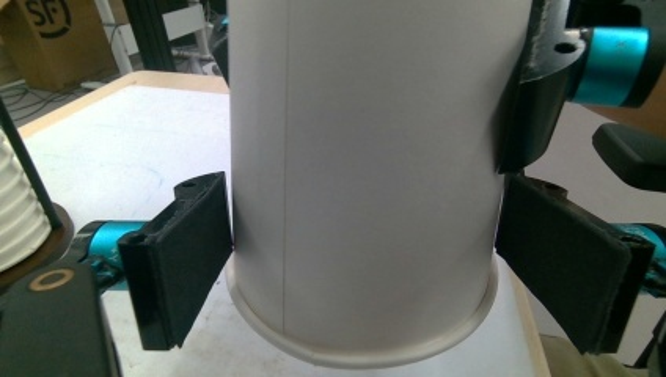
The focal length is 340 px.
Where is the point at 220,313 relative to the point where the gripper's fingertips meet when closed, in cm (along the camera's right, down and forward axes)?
(-8.1, 7.2, 10.3)

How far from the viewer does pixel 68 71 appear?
2.038 meters

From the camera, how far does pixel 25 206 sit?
23.5 centimetres

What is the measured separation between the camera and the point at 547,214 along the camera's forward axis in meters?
0.081

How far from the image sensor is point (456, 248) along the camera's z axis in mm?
77

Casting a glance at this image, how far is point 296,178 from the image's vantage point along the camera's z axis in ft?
0.265

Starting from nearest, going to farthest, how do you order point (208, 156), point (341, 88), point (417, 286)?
point (341, 88) → point (417, 286) → point (208, 156)

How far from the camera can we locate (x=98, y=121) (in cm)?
42.4

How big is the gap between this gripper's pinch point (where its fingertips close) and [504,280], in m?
0.179

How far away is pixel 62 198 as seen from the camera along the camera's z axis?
0.997ft

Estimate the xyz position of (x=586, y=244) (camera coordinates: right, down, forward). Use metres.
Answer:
(0.051, 0.011, 0.069)

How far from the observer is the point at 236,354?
0.196m

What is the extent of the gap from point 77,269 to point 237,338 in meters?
0.158

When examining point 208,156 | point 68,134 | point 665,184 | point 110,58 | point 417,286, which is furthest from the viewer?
point 110,58

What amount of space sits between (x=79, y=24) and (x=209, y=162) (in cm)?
236.8

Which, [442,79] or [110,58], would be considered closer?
[442,79]

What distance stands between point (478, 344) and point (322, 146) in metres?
0.190

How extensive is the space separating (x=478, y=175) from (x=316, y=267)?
0.146ft

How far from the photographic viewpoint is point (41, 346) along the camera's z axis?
1.83 inches

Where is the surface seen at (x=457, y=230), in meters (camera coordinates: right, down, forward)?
(0.027, 0.009, 0.075)

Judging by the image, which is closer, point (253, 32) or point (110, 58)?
point (253, 32)

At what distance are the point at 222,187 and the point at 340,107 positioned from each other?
5.2 cm

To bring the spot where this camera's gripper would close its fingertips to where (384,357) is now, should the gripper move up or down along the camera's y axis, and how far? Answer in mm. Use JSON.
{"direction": "down", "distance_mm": 38}

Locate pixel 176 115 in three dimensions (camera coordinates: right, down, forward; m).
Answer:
(-0.203, -0.095, 0.441)

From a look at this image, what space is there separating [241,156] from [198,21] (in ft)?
8.948

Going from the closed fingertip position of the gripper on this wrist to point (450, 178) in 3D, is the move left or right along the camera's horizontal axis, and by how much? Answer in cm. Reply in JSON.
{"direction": "right", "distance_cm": 1.7}

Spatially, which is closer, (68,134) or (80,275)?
(80,275)
